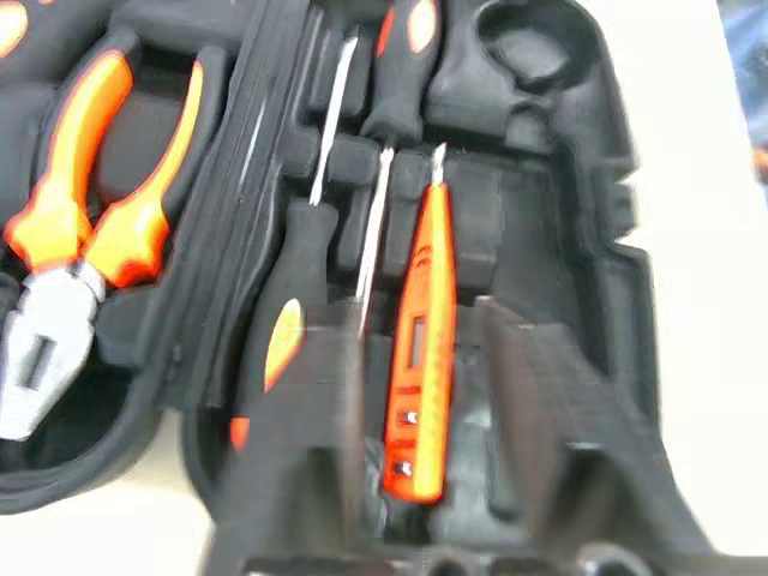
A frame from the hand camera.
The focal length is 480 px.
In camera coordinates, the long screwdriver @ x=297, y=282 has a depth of 14.7 centimetres.
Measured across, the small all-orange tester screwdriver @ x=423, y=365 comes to 1.8 centimetres.
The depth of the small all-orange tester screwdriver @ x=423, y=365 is 14.3 centimetres.
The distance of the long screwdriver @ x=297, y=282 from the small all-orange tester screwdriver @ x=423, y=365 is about 4.6 centimetres.
